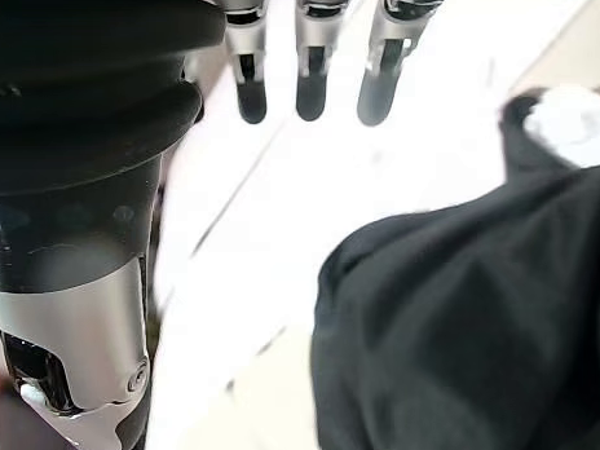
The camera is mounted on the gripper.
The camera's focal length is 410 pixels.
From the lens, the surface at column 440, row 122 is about 0.460 meters away.
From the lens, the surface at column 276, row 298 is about 0.591 meters away.
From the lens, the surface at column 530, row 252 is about 0.254 meters away.
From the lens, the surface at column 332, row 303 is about 0.391 meters away.
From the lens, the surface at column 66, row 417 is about 0.082 meters away.
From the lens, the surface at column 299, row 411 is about 0.482 meters away.
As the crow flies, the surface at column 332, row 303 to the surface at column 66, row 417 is 0.320 meters.
